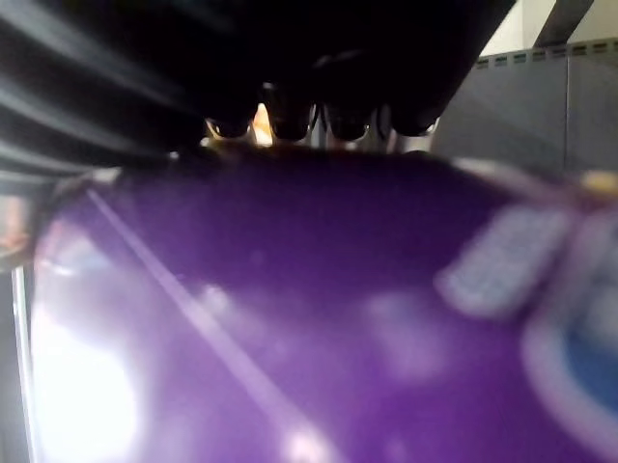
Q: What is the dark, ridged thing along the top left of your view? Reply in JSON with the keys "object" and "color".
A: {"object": "gripper finger", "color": "black"}
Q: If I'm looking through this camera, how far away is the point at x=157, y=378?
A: about 6.9cm
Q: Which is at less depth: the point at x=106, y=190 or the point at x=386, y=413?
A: the point at x=386, y=413
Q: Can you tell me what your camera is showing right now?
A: A blurry, glossy purple object with pale and blue markings on its right side fills most of the view, with black ridged gripper parts above it and a grey surface behind.
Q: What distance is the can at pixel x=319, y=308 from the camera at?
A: about 6.8cm
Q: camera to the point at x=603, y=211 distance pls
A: about 8.6cm
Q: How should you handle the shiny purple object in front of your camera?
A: Grip it gently but securely, since its smooth, glossy surface could be slippery or get dented or scratched.
